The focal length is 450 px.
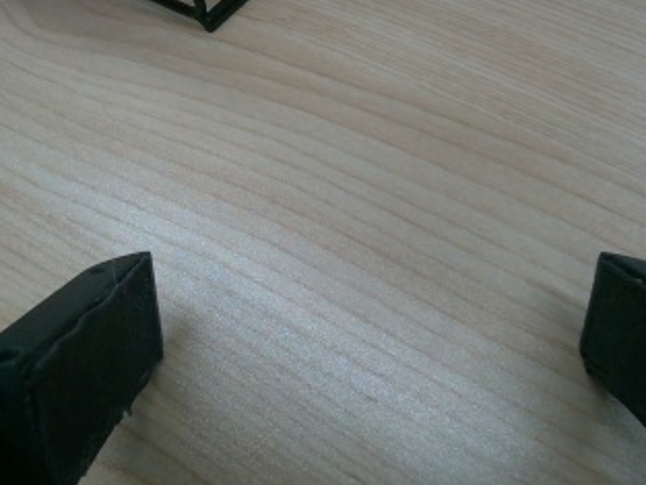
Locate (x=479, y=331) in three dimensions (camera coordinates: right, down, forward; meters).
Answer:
(0.035, 0.020, 0.098)

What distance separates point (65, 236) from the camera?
11.0 cm

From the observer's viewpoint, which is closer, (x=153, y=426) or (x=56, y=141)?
(x=153, y=426)

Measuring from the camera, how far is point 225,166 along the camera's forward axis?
11.9 cm

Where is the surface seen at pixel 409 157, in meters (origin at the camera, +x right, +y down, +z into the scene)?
(0.023, -0.023, 0.120)

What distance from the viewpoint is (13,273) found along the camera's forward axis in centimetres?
10.6

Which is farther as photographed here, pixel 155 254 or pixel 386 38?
pixel 386 38

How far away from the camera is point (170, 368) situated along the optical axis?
0.10 meters

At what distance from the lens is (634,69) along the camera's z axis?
133 millimetres

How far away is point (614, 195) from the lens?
0.372 feet

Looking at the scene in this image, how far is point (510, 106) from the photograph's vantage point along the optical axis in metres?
0.13

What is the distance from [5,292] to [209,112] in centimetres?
6.8

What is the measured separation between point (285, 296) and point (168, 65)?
0.272ft

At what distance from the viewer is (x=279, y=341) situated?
0.10m

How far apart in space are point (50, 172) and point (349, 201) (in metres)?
0.08

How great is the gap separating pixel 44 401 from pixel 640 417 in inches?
3.51

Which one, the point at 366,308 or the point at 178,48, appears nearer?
the point at 366,308

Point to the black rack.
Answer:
(205, 9)
